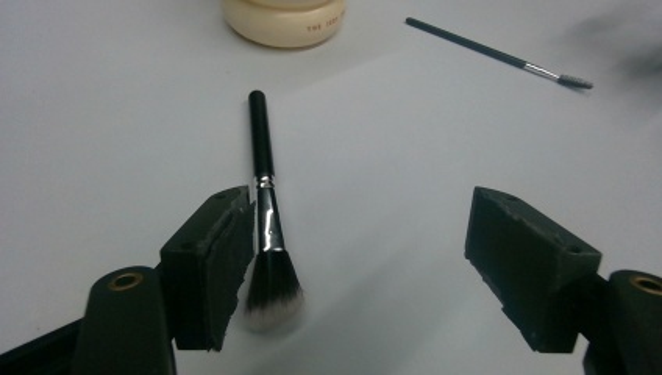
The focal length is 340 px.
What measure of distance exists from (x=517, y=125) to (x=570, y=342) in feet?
0.71

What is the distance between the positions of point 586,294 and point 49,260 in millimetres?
206

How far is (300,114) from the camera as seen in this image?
232 mm

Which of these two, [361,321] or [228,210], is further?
[361,321]

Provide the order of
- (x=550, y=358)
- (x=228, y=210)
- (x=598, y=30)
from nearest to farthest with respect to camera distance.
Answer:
(x=228, y=210) < (x=550, y=358) < (x=598, y=30)

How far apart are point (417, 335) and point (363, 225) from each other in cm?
6.1

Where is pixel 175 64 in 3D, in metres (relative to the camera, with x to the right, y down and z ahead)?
(-0.115, -0.090, 0.248)

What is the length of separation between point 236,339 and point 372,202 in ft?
0.33

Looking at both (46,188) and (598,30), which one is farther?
(598,30)

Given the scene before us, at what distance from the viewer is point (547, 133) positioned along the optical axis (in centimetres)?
25.0

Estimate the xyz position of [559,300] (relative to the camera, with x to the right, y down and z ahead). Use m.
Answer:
(0.047, 0.023, 0.069)

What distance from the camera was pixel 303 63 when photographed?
10.41 inches

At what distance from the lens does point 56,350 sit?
0.06 metres

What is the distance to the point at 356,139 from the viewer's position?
0.23 meters

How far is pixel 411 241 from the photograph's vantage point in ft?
0.61

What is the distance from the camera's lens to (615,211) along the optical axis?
0.21 m

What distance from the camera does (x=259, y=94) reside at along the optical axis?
0.23 m

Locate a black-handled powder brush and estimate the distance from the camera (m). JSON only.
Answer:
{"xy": [266, 194], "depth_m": 0.185}
